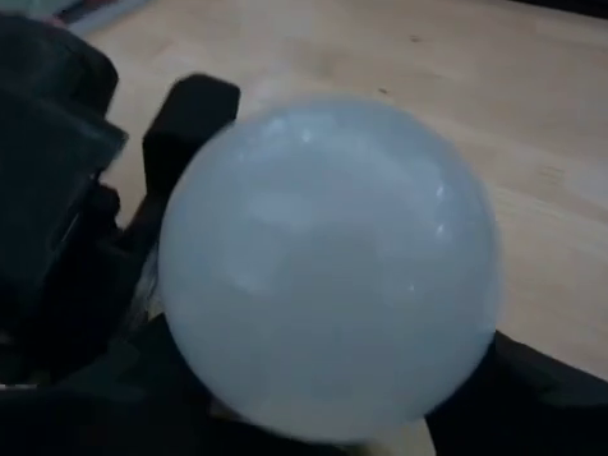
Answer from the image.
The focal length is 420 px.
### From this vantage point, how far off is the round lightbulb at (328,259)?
2.6 inches.

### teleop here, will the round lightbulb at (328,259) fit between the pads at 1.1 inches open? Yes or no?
No.

